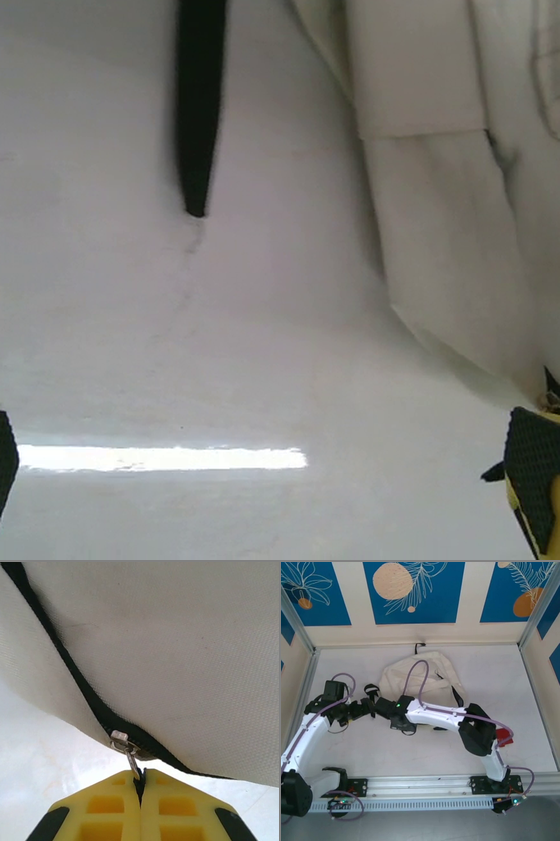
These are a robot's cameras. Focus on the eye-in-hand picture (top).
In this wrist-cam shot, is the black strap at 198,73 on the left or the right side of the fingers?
Left
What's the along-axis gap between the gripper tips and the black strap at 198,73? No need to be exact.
15 centimetres
